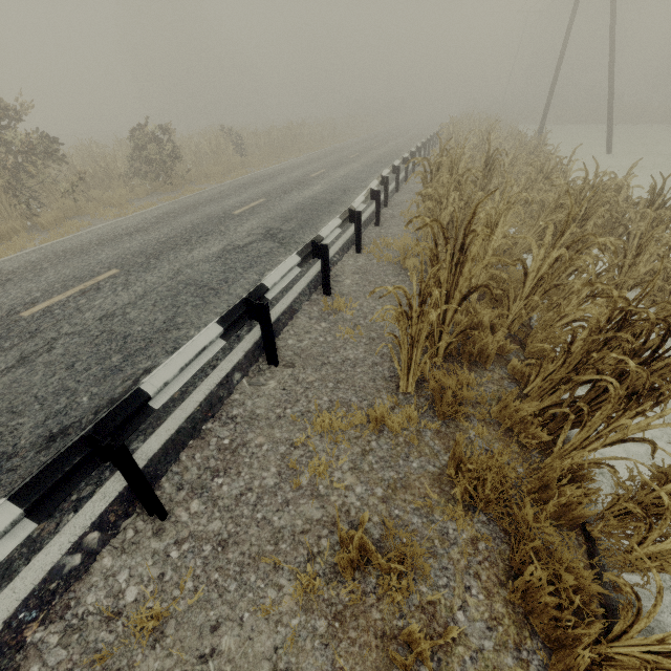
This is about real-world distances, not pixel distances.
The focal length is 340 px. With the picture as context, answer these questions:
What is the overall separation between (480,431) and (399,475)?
948mm

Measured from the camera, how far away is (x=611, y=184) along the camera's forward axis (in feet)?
22.7

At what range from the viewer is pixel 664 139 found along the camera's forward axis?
91.0 ft

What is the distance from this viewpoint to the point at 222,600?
228 cm

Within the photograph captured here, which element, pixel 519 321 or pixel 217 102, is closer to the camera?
pixel 519 321

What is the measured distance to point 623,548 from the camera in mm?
2762

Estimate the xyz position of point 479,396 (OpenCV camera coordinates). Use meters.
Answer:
(1.61, 0.68, 3.75)

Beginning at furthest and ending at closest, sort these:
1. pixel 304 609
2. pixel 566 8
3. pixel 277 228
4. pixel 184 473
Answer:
pixel 566 8 > pixel 277 228 > pixel 184 473 > pixel 304 609

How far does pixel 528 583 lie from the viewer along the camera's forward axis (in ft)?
6.98

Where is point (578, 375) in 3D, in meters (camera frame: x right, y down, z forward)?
(2.10, 0.35, 2.91)

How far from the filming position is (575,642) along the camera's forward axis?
6.31 feet

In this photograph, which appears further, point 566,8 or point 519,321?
point 566,8

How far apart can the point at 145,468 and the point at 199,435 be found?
0.54 m

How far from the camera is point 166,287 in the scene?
5.77 meters

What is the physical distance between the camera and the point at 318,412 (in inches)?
143

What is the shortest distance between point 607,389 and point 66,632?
4.50 m

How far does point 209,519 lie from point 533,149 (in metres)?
16.1

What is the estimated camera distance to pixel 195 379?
3.92 m

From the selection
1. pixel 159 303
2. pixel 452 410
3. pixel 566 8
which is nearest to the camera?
pixel 452 410

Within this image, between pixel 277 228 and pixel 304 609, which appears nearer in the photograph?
pixel 304 609

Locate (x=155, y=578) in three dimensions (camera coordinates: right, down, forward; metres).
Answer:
(-1.29, 1.74, 2.40)
